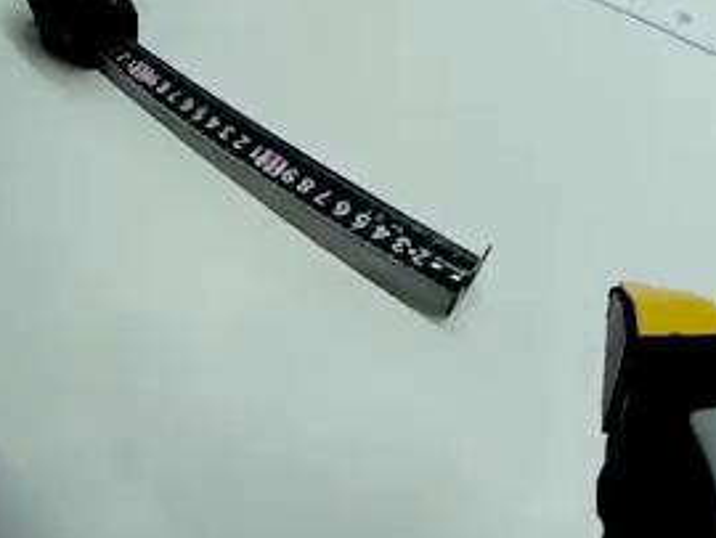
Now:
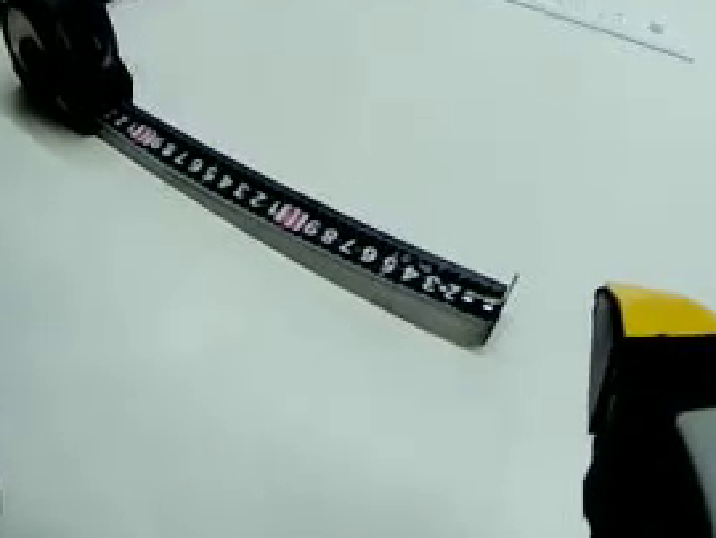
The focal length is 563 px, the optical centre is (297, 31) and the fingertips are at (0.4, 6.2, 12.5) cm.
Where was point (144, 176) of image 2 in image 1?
[139, 113]
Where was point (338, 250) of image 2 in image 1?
[312, 201]
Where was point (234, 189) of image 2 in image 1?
[220, 130]
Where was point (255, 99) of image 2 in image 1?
[260, 48]
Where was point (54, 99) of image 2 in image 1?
[59, 32]
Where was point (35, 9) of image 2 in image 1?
out of view
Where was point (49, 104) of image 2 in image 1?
[54, 37]
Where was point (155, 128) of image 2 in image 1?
[153, 66]
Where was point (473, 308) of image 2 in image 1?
[440, 276]
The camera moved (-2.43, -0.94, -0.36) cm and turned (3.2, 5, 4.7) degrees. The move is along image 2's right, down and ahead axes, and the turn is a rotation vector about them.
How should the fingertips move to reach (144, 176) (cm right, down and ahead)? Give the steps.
In image 1: (139, 113)
Lens distortion: small
With the camera's turn undone = (139, 113) rotated by (-3.2, -5, -4.7) degrees = (92, 164)
Shift in x = 92 - 144 = -52 px
Pixels from centre = 92 - 297 = -205 px
Depth = (focal length * move right - pixels from centre * move ahead) / shift = (563 * (-2.43) - (-205) * (-0.36)) / (-52) = (-1368.09 - 73.8) / (-52) = -1441.89 / (-52) = 27.7 cm
Right of the camera: about -7.9 cm
Down from the camera: about 7.5 cm
Offset = (right, down, depth) - fingertips = (-7.9, 7.5, 27.7) - (0.4, 6.2, 12.5) = (-8.3, 1.3, 15.2) cm
Is that point where the fingertips would close? no
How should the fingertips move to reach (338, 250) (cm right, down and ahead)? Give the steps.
In image 1: (312, 201)
Lens distortion: small
With the camera's turn undone = (312, 201) rotated by (-3.2, -5, -4.7) degrees = (278, 236)
Shift in x = 278 - 338 = -60 px
Pixels from centre = 278 - 297 = -19 px
Depth = (focal length * move right - pixels from centre * move ahead) / shift = (563 * (-2.43) - (-19) * (-0.36)) / (-60) = (-1368.09 - 6.84) / (-60) = -1374.93 / (-60) = 22.9 cm
Right of the camera: about 1.8 cm
Down from the camera: about 9.5 cm
Offset = (right, down, depth) - fingertips = (1.8, 9.5, 22.9) - (0.4, 6.2, 12.5) = (1.4, 3.3, 10.4) cm
Is that point where the fingertips would close? no
